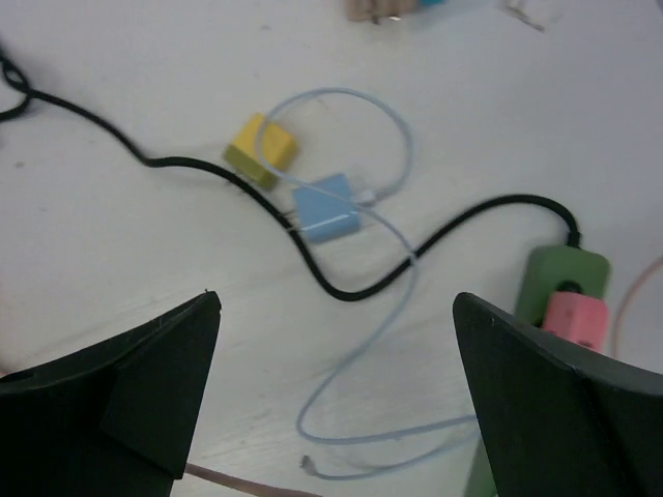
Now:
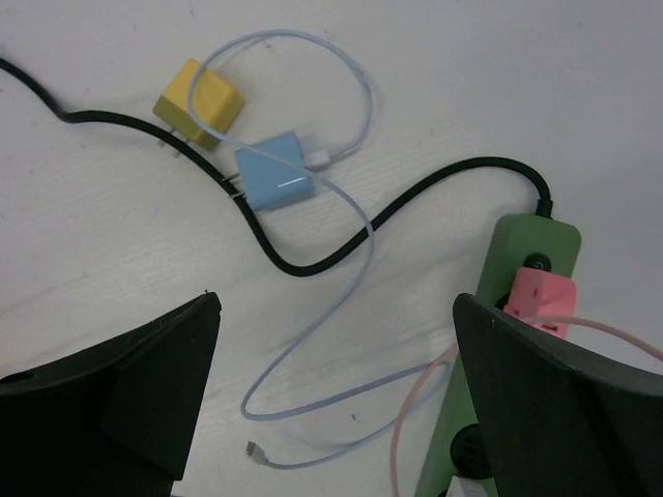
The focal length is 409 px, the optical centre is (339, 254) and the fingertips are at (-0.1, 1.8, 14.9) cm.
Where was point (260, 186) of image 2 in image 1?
[313, 220]
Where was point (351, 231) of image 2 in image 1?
[395, 261]
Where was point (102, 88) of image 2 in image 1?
[179, 138]
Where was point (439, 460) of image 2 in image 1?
[484, 487]
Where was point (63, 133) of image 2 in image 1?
[144, 176]
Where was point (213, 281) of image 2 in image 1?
[266, 306]
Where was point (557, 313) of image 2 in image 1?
[590, 332]
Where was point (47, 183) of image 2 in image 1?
[126, 219]
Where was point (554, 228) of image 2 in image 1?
[583, 257]
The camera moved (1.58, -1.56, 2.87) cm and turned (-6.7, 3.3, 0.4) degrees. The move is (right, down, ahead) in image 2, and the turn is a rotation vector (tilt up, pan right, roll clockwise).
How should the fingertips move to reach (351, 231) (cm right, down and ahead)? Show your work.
In image 1: (395, 261)
Lens distortion: small
Without the rotation = (395, 261) rotated by (6.7, -3.3, -0.4) degrees = (371, 213)
Parallax in x = 371 − 351 = 20 px
Pixels from centre = 371 − 339 = 32 px
Depth = (focal length × move right − pixels from centre × move ahead) / parallax = (409 × 1.58 − 32 × 2.87) / 20 = (646.22 − 91.84) / 20 = 554.38 / 20 = 27.7 cm
Right of the camera = (x − centre x) × depth / focal length = (351 − 339) × 27.7 / 409 = 0.8 cm
Down from the camera = (y − centre y) × depth / focal length = (231 − 254) × 27.7 / 409 = -1.6 cm
Offset = (right, down, depth) − fingertips = (0.8, -1.6, 27.7) − (-0.1, 1.8, 14.9) = (0.9, -3.4, 12.8) cm
Between the fingers? no
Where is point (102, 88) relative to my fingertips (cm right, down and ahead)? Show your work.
In image 1: (179, 138)
Lens distortion: small
Without the rotation = (179, 138) rotated by (6.7, -3.3, -0.4) degrees = (143, 82)
Parallax in x = 143 − 102 = 41 px
Pixels from centre = 143 − 339 = -196 px
Depth = (focal length × move right − pixels from centre × move ahead) / parallax = (409 × 1.58 − (-196) × 2.87) / 41 = (646.22 − (-562.52)) / 41 = 1208.74 / 41 = 29.5 cm
Right of the camera ≈ -17.4 cm
Down from the camera ≈ -12.2 cm
Offset = (right, down, depth) − fingertips = (-17.4, -12.2, 29.5) − (-0.1, 1.8, 14.9) = (-17.3, -14.0, 14.6) cm
Between the fingers? no
